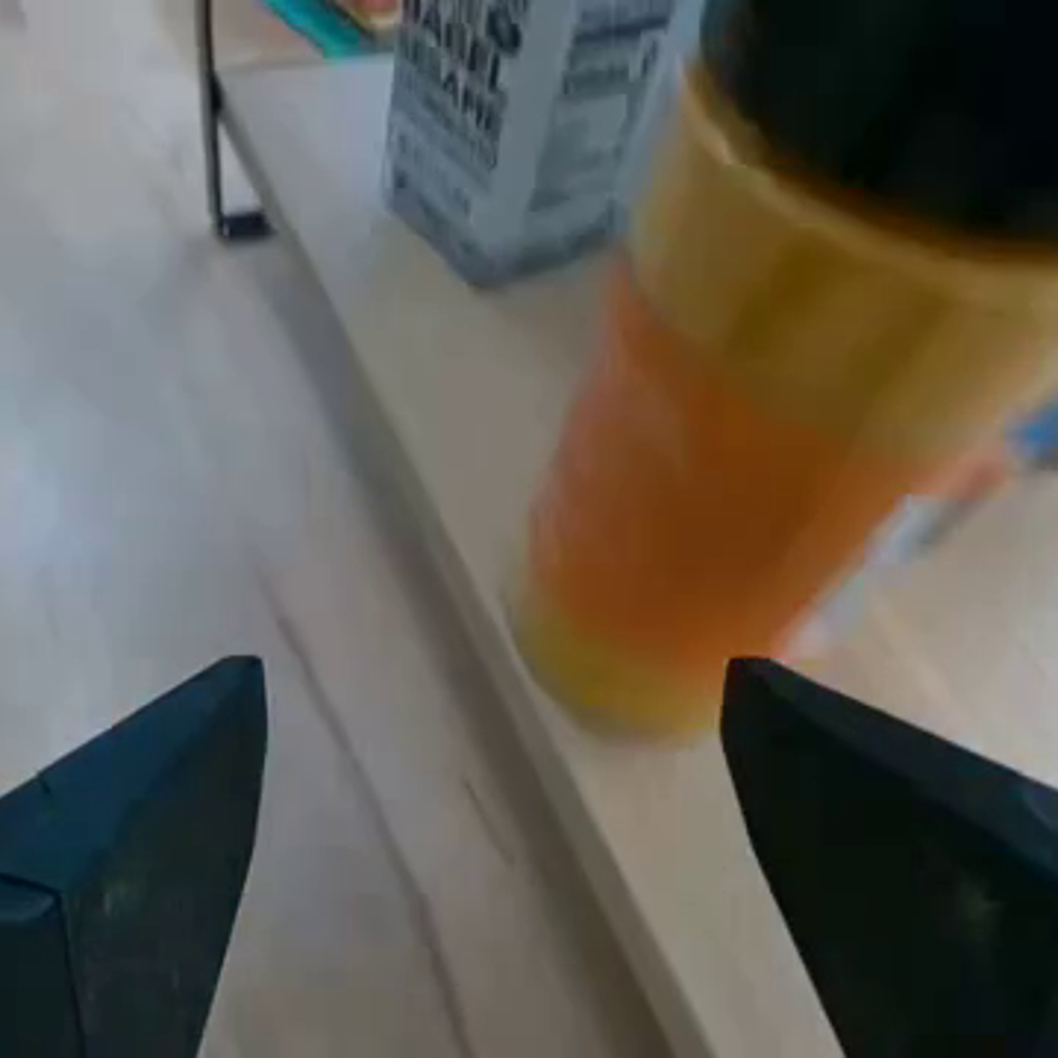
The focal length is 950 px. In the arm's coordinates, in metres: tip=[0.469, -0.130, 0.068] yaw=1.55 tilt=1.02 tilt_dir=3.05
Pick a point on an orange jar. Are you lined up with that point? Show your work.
Orange jar: at (780, 412)
Going straight down, the gripper lands at: (418, 898)
Gap right in the image ≈ 0.022 m
Gap up in the image ≈ 0.013 m
Image right, in the arm's axes = (cos(yaw), sin(yaw)) = (cos(1.55), sin(1.55)) = (0.021, 1.000)
Image up, in the arm's axes = (-sin(yaw), cos(yaw)) = (-1.000, 0.021)
Move = gap right × image right + gap up × image up = 0.022 × (0.021, 1.000) + 0.013 × (-1.000, 0.021) = (-0.013, 0.022) m
Goal = tip + move = (0.469, -0.130) + (-0.013, 0.022) = (0.456, -0.108) m
Distance to move = √((-0.013)² + 0.022²) = 0.026 m
Lined up (within 0.02 m)? 0.026 ≥ 0.02, so no
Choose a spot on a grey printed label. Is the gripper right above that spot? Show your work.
Grey printed label: at (492, 116)
Going straight down, the gripper lands at: (418, 898)
Gap right in the image ≈ 0.003 m
Gap up in the image ≈ 0.110 m
Image right, in the arm's axes = (cos(yaw), sin(yaw)) = (cos(1.55), sin(1.55)) = (0.021, 1.000)
Image up, in the arm's axes = (-sin(yaw), cos(yaw)) = (-1.000, 0.021)
Move = gap right × image right + gap up × image up = 0.003 × (0.021, 1.000) + 0.110 × (-1.000, 0.021) = (-0.110, 0.005) m
Goal = tip + move = (0.469, -0.130) + (-0.110, 0.005) = (0.359, -0.125) m
Distance to move = √((-0.110)² + 0.005²) = 0.110 m
Lined up (within 0.02 m)? 0.110 ≥ 0.02, so no
